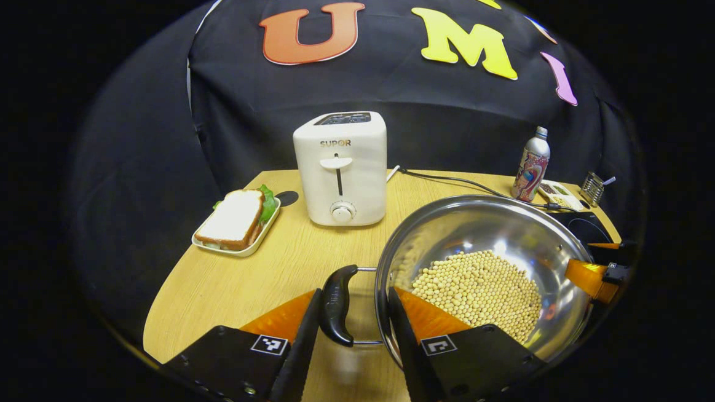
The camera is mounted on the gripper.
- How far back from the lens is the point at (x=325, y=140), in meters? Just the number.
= 0.207
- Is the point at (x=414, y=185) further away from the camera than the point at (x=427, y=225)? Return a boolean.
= true
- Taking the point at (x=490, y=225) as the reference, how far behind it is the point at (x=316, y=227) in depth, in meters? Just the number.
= 0.076
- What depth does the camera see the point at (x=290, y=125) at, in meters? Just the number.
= 0.479
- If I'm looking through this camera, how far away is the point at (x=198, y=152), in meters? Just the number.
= 0.438
